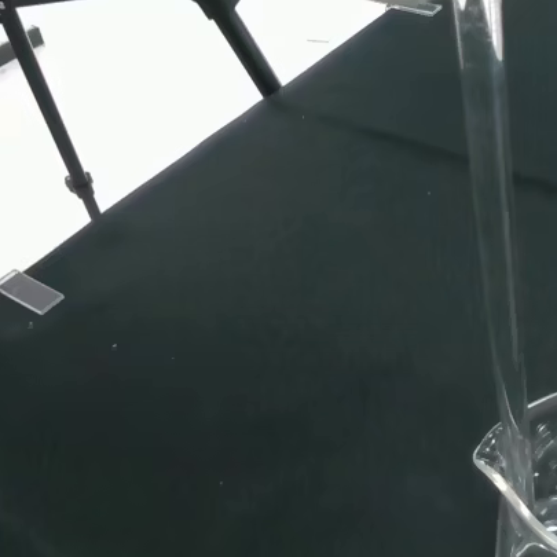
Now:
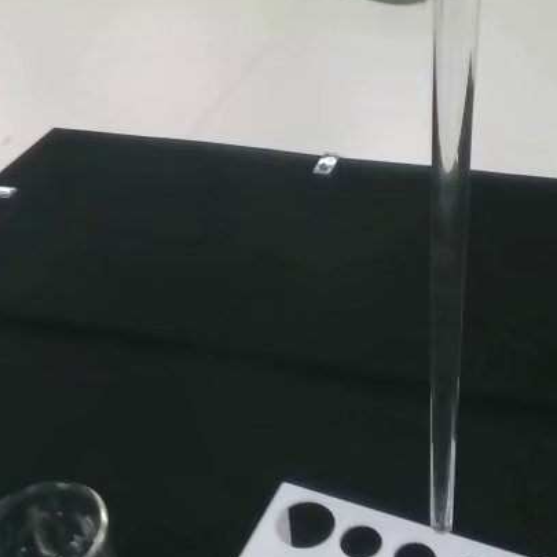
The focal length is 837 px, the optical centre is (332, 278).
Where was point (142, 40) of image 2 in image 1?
out of view
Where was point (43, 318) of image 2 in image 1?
[486, 162]
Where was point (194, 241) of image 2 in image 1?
out of view
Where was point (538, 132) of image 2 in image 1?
out of view
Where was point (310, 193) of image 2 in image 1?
out of view
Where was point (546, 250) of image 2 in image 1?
out of view
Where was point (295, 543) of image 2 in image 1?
out of view
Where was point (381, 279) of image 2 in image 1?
out of view
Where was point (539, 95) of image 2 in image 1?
out of view
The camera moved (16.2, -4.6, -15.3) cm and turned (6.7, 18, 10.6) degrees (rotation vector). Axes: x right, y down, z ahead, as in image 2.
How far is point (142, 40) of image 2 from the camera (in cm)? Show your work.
In image 1: out of view, so can't triangulate
Depth by eye ≈ 125.4 cm
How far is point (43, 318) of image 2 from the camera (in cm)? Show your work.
In image 1: (486, 162)
Lens distortion: small
Without the rotation = (486, 162) rotated by (-6.7, -18, -10.6) degrees = (207, 260)
Parallax in x = 207 - 43 = 164 px
Pixels from centre = 207 - 332 = -125 px
Depth = (focal length · move right - pixels from centre · move ahead) / parallax = (837 · 16.2 - (-125) · (-15.3)) / 164 = (13559.4 - 1912.5) / 164 = 11646.9 / 164 = 71.0 cm
